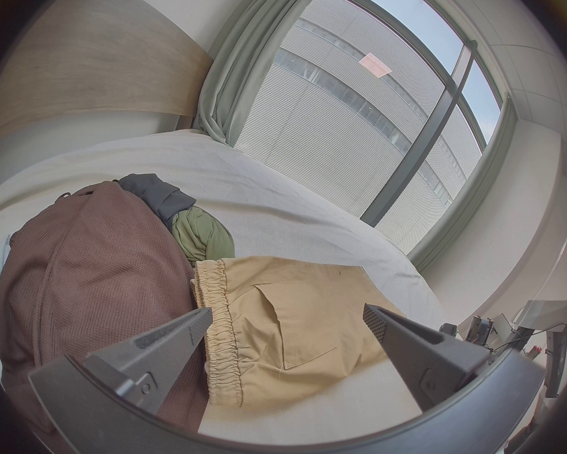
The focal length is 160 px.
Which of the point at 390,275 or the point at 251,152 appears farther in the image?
the point at 251,152

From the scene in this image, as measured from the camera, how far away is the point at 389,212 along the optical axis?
4.329 feet

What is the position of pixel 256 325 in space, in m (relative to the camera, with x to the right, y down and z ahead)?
(-0.029, 0.105, 0.154)

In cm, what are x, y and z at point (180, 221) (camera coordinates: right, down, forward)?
(-15.9, -0.8, 22.5)

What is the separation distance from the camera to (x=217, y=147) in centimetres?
81.4

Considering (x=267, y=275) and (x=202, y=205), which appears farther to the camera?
(x=202, y=205)

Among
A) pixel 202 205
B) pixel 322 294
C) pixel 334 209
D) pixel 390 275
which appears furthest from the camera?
pixel 334 209

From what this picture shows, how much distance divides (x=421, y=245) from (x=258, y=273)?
190.0cm

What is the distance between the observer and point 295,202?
27.08 inches

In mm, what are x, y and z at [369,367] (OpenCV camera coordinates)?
(157, 258, 213)

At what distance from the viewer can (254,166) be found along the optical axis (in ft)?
2.81

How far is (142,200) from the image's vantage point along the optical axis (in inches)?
7.57

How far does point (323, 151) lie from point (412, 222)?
1.15m

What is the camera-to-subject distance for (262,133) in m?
1.07

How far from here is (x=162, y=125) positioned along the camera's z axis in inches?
27.30

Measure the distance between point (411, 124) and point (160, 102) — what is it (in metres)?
1.78

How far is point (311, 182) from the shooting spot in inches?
50.09

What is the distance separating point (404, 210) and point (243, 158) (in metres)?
1.47

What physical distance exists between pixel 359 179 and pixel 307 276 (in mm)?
1239

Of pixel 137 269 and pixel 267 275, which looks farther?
pixel 267 275

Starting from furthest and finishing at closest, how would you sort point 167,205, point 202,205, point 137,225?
point 202,205
point 167,205
point 137,225

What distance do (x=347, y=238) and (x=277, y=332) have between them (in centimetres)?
60.5

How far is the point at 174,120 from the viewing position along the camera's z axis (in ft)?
2.48
